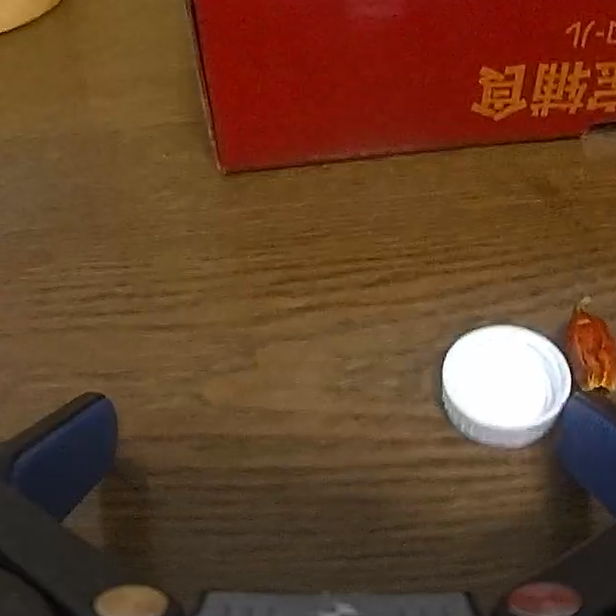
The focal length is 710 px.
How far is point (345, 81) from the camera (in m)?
0.216
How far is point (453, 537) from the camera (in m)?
0.136
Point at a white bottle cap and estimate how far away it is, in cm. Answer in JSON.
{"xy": [504, 385], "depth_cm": 15.3}
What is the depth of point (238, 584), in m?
0.128
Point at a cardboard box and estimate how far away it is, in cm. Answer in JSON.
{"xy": [316, 64], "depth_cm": 21.1}
